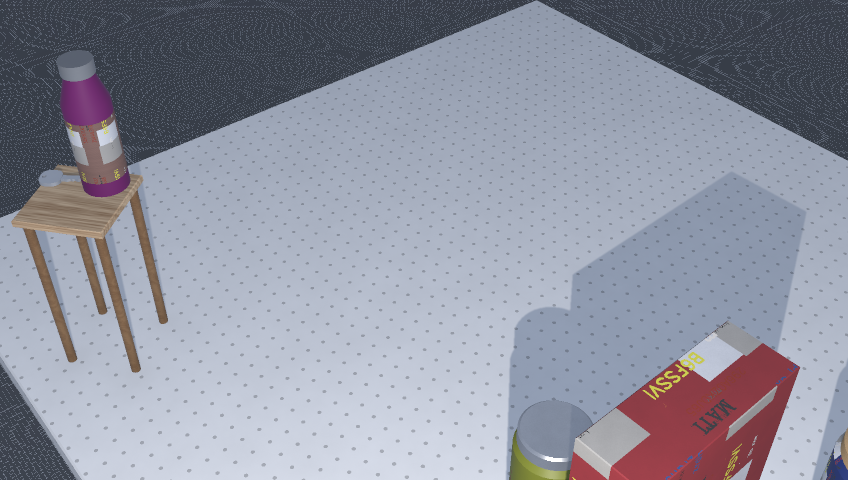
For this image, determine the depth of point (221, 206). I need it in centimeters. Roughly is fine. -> 120 cm
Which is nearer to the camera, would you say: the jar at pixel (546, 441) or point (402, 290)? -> the jar at pixel (546, 441)
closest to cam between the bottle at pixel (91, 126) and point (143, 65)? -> the bottle at pixel (91, 126)
